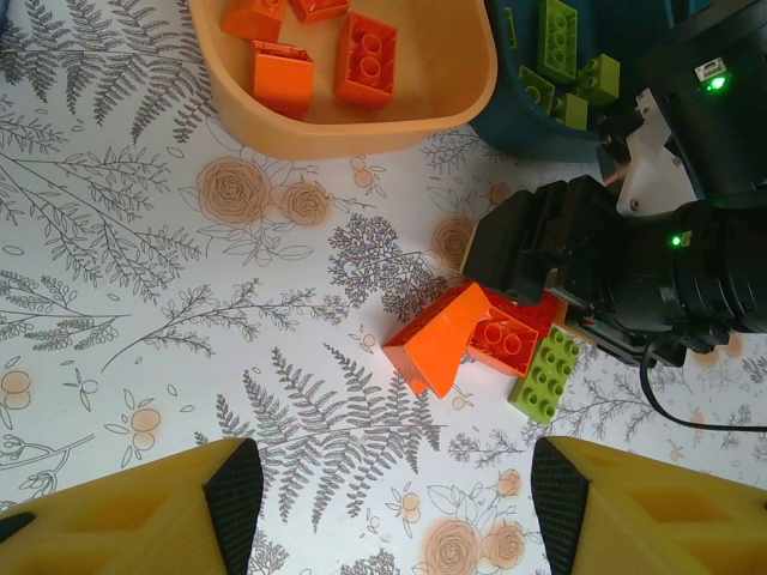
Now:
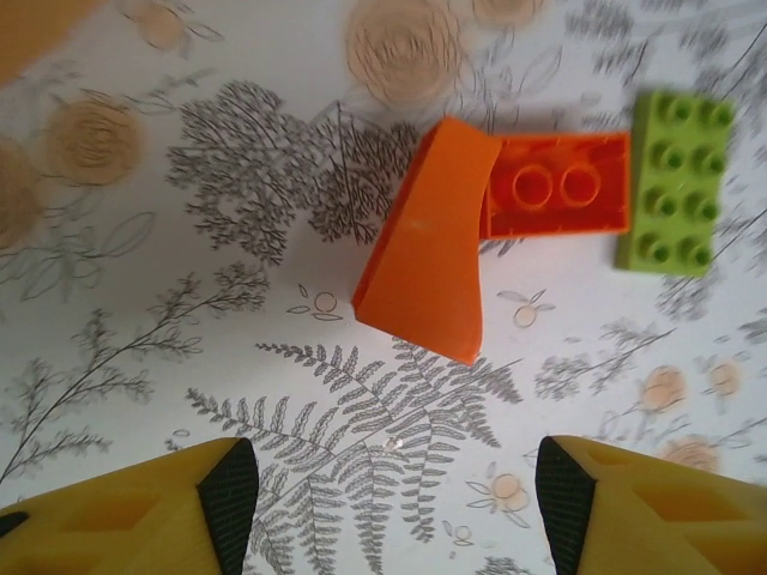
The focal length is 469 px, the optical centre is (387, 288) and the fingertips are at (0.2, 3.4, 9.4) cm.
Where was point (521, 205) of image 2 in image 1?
[486, 339]
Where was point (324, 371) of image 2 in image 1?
[349, 377]
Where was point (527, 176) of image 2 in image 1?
[493, 327]
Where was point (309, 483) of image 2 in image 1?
[307, 440]
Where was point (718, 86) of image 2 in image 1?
[576, 338]
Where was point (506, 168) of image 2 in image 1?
[485, 319]
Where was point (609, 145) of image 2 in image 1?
[529, 334]
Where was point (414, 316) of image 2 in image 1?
[424, 364]
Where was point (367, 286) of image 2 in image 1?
[408, 339]
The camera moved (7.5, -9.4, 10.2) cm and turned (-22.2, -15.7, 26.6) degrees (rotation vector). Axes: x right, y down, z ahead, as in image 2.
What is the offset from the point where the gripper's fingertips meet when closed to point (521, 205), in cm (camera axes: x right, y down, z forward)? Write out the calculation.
Same point in image 1: (486, 339)
Lens distortion: small
Corrected for the turn = (486, 339) rotated by (22.2, 15.7, -26.6) degrees = (608, 61)
Shift in y = 61 - 205 = -144 px
Pixels from centre = 61 - 288 = -227 px
Depth = (focal length * move down - pixels from centre * move ahead) / shift = (469 * (-9.4) - (-227) * 10.2) / (-144) = (-4408.6 - (-2315.4)) / (-144) = -2093.2 / (-144) = 14.5 cm
Right of the camera = (x - centre x) * depth / focal length = (521 - 387) * 14.5 / 469 = 4.1 cm
Down from the camera = (y - centre y) * depth / focal length = (205 - 288) * 14.5 / 469 = -2.6 cm
From the fingertips = (right, down, depth) - fingertips = (4.1, -2.6, 14.5) - (0.2, 3.4, 9.4) = (3.9, -6.0, 5.1) cm
Between the fingers? no
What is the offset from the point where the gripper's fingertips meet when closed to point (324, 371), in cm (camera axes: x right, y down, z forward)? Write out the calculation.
Same point in image 1: (349, 377)
Lens distortion: small
Corrected for the turn = (349, 377) rotated by (22.2, 15.7, -26.6) degrees = (478, 176)
Shift in y = 176 - 371 = -195 px
Pixels from centre = 176 - 288 = -112 px
Depth = (focal length * move down - pixels from centre * move ahead) / shift = (469 * (-9.4) - (-112) * 10.2) / (-195) = (-4408.6 - (-1142.4)) / (-195) = -3266.2 / (-195) = 16.7 cm
Right of the camera = (x - centre x) * depth / focal length = (324 - 387) * 16.7 / 469 = -2.2 cm
Down from the camera = (y - centre y) * depth / focal length = (371 - 288) * 16.7 / 469 = 3.0 cm
From the fingertips = (right, down, depth) - fingertips = (-2.2, 3.0, 16.7) - (0.2, 3.4, 9.4) = (-2.4, -0.4, 7.3) cm
Between the fingers? no
